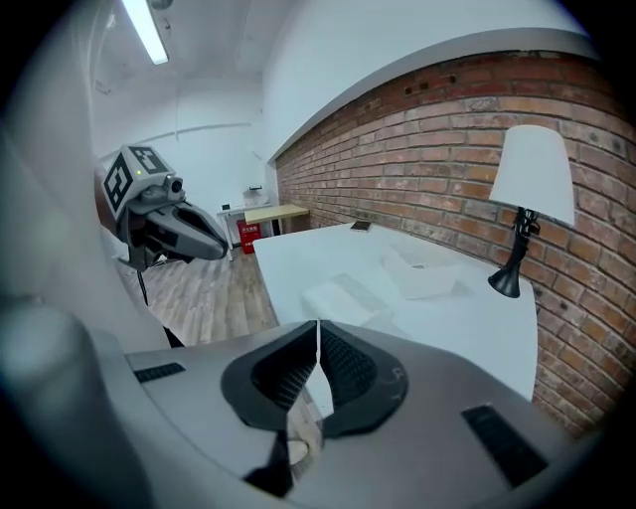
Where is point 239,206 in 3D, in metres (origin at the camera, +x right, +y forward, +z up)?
(-1.235, 2.126, 0.723)

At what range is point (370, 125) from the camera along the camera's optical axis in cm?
61.6

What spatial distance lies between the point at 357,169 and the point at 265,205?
5.555ft

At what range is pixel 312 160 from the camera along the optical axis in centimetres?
122.3

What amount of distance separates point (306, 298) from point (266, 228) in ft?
8.602

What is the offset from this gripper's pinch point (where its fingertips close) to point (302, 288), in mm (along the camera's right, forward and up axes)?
(-28, 199, -21)

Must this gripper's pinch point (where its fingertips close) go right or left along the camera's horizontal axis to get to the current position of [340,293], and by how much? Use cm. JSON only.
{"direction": "right", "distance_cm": 3.3}

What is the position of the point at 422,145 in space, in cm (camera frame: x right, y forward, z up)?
(39.6, 43.9, 41.2)

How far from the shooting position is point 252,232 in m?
2.297

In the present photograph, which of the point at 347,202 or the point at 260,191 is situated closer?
the point at 347,202

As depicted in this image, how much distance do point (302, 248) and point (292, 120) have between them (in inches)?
49.93

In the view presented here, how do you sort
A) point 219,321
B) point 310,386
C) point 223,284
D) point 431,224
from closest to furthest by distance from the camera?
point 310,386, point 431,224, point 219,321, point 223,284

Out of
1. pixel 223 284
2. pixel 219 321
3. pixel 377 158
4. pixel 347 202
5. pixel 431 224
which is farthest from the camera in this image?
pixel 223 284

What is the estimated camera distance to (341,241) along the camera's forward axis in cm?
55.5

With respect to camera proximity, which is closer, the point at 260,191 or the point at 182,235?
the point at 182,235

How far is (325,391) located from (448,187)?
650mm

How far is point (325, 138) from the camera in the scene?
971 mm

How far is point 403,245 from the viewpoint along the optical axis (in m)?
0.504

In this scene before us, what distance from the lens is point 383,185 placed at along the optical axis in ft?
2.191

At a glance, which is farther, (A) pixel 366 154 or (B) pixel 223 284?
(B) pixel 223 284

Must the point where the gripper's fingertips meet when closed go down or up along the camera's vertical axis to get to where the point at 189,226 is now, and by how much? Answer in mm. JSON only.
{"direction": "up", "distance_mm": 86}

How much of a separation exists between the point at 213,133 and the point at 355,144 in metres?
2.436

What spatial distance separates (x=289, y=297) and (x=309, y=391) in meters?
0.171

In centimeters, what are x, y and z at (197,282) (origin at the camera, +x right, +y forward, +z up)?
(-157.9, 161.4, -38.8)

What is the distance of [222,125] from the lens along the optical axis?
1707 millimetres

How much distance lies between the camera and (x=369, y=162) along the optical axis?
27.68 inches

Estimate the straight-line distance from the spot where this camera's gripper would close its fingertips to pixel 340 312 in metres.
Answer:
0.064
